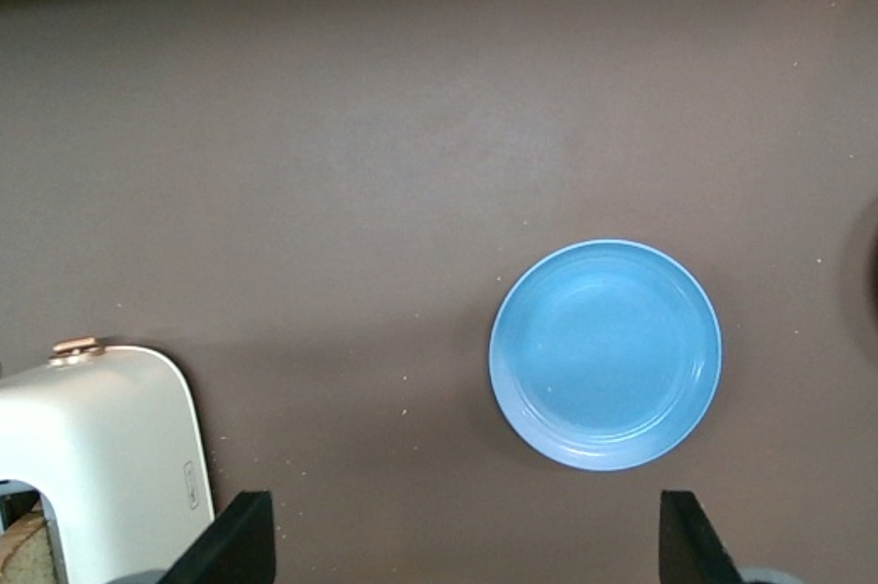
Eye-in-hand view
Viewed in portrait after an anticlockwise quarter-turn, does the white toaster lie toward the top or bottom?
bottom

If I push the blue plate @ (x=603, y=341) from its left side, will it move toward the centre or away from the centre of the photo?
away from the centre

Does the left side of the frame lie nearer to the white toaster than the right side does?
yes

